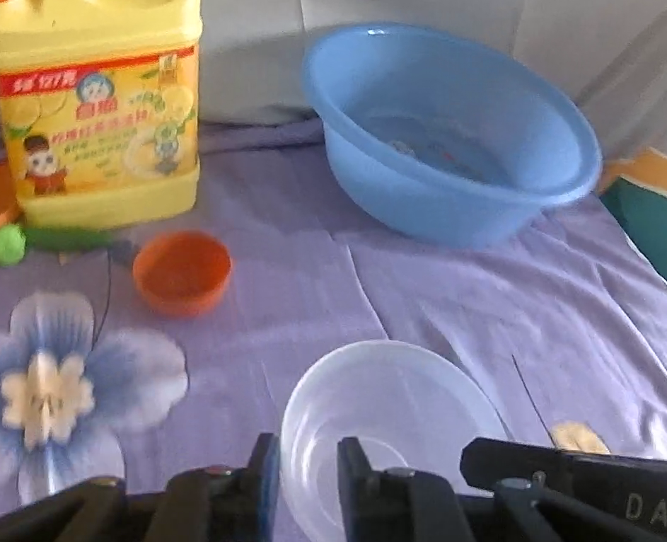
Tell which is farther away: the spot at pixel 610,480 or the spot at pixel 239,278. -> the spot at pixel 239,278
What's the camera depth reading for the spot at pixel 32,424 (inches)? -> 10.7 inches
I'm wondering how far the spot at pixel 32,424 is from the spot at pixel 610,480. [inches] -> 11.9 inches
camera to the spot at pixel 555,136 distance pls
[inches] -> 18.6 inches
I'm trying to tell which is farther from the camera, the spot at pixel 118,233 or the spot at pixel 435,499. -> the spot at pixel 118,233
